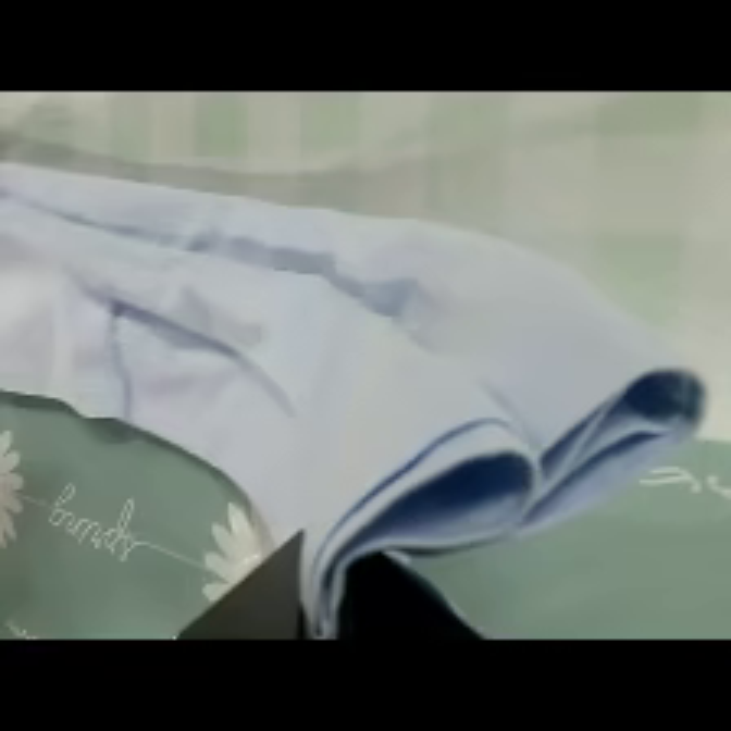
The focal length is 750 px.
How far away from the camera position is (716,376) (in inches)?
11.38

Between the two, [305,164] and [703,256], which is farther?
[305,164]

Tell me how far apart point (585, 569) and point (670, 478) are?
49 millimetres

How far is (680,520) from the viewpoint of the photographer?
0.969ft

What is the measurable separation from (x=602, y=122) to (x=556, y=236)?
4.7cm

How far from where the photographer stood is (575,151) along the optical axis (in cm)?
31.0

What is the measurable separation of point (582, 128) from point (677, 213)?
5.3cm

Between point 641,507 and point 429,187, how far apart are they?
6.73 inches

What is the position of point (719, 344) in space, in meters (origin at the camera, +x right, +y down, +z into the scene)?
(0.154, -0.024, 0.287)

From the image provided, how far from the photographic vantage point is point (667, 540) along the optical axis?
0.296 metres

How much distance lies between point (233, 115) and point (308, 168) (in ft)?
0.205

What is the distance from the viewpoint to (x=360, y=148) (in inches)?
14.66

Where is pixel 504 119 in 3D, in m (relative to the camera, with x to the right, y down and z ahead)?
(0.080, -0.124, 0.323)

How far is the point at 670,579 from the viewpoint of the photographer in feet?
0.966

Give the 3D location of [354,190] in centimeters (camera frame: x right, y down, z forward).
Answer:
(1.8, -10.8, 37.6)

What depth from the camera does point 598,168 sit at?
0.303 m

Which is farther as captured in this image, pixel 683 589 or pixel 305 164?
pixel 305 164

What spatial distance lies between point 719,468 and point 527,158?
5.89 inches

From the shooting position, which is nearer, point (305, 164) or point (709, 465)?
point (709, 465)

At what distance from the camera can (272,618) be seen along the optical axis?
14.0 centimetres

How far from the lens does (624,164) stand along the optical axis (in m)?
0.297
